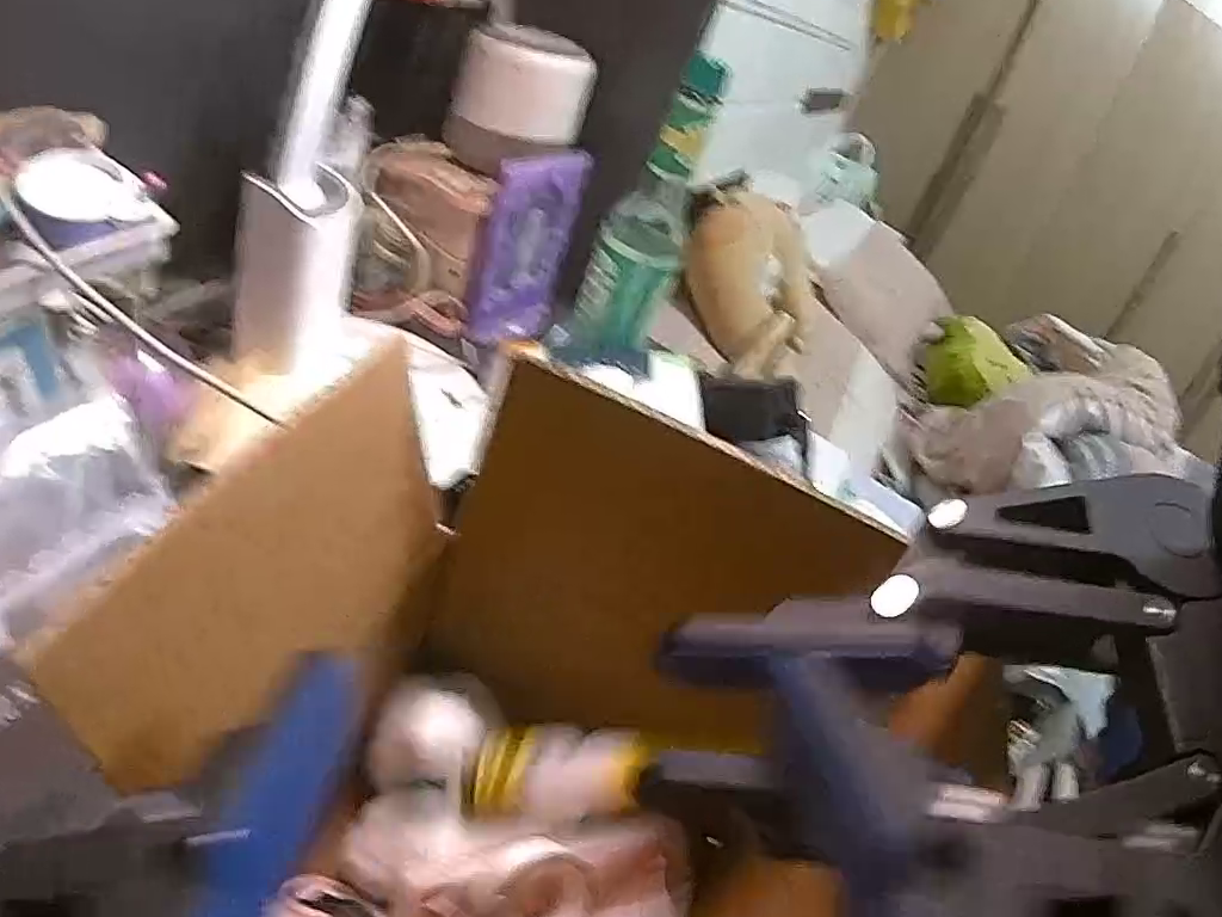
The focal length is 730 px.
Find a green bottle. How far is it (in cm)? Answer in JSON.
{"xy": [633, 274], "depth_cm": 40.4}
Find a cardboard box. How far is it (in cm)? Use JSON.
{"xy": [606, 522], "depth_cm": 21.2}
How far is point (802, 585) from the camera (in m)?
0.20
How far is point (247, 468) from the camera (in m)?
0.14
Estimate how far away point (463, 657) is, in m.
0.27
